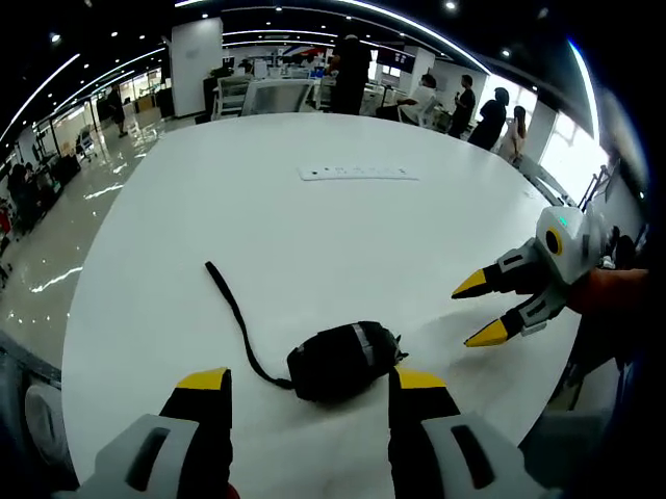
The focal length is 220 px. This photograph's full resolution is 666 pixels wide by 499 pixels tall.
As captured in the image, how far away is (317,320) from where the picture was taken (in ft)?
0.763

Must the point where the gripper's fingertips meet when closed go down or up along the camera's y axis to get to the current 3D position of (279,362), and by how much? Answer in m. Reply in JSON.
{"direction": "down", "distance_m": 0.040}

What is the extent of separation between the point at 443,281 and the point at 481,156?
1080 millimetres

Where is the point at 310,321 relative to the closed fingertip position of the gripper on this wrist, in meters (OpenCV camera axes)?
(-0.013, 0.005, 0.116)

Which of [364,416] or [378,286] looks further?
[378,286]

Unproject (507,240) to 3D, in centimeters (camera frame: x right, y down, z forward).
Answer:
(45.1, -5.4, 38.2)

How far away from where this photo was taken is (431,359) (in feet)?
0.695

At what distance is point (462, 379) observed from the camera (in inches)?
7.64

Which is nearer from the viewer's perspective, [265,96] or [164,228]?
[164,228]

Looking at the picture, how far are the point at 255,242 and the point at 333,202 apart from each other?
0.503ft

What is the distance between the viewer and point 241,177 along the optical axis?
15.52 inches

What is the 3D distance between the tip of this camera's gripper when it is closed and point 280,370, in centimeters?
10.1

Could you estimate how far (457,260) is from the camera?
31.4cm

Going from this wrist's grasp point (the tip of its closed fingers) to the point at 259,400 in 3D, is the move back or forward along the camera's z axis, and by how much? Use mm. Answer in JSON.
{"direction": "forward", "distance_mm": 58}

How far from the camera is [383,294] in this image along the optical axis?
261 mm

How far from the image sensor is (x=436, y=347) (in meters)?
0.221

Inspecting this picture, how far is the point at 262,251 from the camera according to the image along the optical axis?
0.285m

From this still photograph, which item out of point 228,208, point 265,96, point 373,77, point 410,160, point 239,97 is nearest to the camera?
point 228,208

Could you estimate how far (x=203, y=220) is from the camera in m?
0.310

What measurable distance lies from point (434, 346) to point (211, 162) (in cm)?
55.3

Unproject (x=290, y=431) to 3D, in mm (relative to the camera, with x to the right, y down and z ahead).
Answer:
(-26, 156, 158)

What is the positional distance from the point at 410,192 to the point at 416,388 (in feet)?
1.400

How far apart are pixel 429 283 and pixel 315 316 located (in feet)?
0.545

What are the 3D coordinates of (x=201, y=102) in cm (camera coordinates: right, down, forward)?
(-257.0, -350.6, 331.6)

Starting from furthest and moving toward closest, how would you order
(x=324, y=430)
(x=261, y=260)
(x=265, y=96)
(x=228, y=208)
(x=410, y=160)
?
(x=265, y=96) → (x=410, y=160) → (x=228, y=208) → (x=261, y=260) → (x=324, y=430)

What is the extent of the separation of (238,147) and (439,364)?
2.025ft

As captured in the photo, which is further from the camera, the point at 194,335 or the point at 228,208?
the point at 228,208
